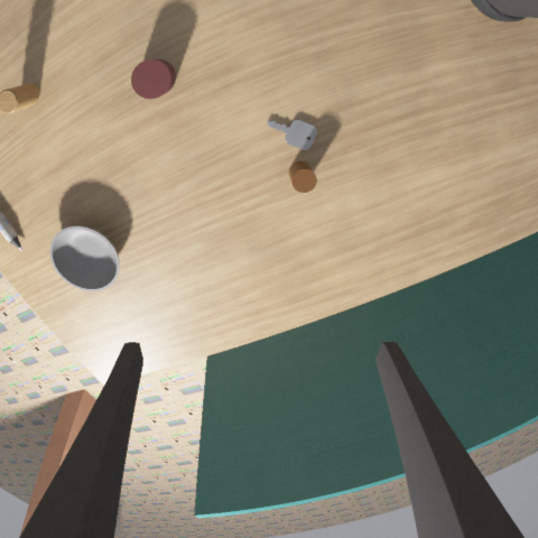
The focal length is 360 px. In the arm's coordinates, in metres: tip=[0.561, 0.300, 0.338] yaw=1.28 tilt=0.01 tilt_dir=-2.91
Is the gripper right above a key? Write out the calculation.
Key: pixel (296, 132)
Where the gripper would land: (248, 154)
Error right in the image ≈ 0.043 m
Error up in the image ≈ 0.024 m
Image right, in the arm's axes = (cos(yaw), sin(yaw)) = (cos(1.28), sin(1.28)) = (0.287, 0.958)
Image up, in the arm's axes = (-sin(yaw), cos(yaw)) = (-0.958, 0.287)
Move = error right * image right + error up * image up = 0.043 * (0.287, 0.958) + 0.024 * (-0.958, 0.287) = (-0.011, 0.048) m
Goal = tip + move = (0.561, 0.300) + (-0.011, 0.048) = (0.550, 0.348) m
Length of the move = sqrt((-0.011)^2 + 0.048^2) = 0.049 m
Lined up (within 0.02 m)? 0.049 >= 0.02, so no
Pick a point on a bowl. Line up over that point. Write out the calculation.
Bowl: pixel (84, 258)
Where the gripper would land: (248, 154)
Error right in the image ≈ -0.183 m
Error up in the image ≈ -0.115 m
Image right, in the arm's axes = (cos(yaw), sin(yaw)) = (cos(1.28), sin(1.28)) = (0.287, 0.958)
Image up, in the arm's axes = (-sin(yaw), cos(yaw)) = (-0.958, 0.287)
Move = error right * image right + error up * image up = -0.183 * (0.287, 0.958) + (-0.115) * (-0.958, 0.287) = (0.058, -0.208) m
Goal = tip + move = (0.561, 0.300) + (0.058, -0.208) = (0.619, 0.092) m
Length of the move = sqrt(0.058^2 + (-0.208)^2) = 0.216 m
Lined up already (within 0.02 m)? 0.216 >= 0.02, so no
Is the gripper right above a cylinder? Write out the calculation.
Cylinder: pixel (303, 177)
Where the gripper would land: (248, 154)
Error right in the image ≈ 0.049 m
Error up in the image ≈ -0.013 m
Image right, in the arm's axes = (cos(yaw), sin(yaw)) = (cos(1.28), sin(1.28)) = (0.287, 0.958)
Image up, in the arm's axes = (-sin(yaw), cos(yaw)) = (-0.958, 0.287)
Move = error right * image right + error up * image up = 0.049 * (0.287, 0.958) + (-0.013) * (-0.958, 0.287) = (0.027, 0.043) m
Goal = tip + move = (0.561, 0.300) + (0.027, 0.043) = (0.588, 0.343) m
Length of the move = sqrt(0.027^2 + 0.043^2) = 0.051 m
Lined up (within 0.02 m)? 0.051 >= 0.02, so no
